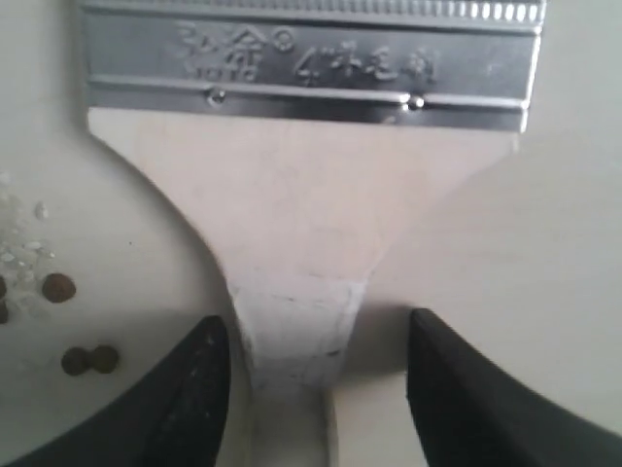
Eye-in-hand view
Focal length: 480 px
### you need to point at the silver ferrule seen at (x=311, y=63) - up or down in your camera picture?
up

